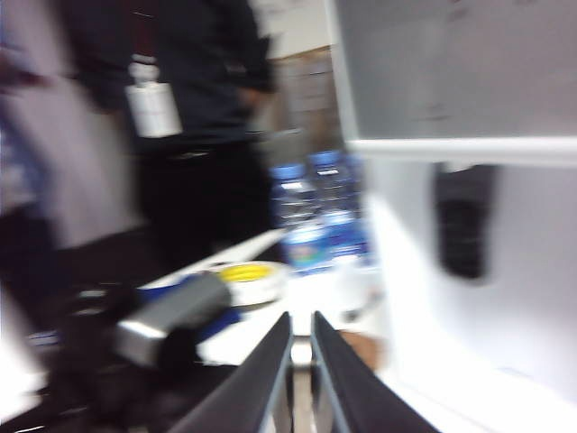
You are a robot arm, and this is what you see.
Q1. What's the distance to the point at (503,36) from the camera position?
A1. Maybe 18.3 centimeters.

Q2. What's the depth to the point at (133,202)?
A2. That's 106.5 centimeters.

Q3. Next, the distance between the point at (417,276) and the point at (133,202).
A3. Best guess: 91.4 centimeters.

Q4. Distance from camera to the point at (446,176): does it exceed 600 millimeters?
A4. No.

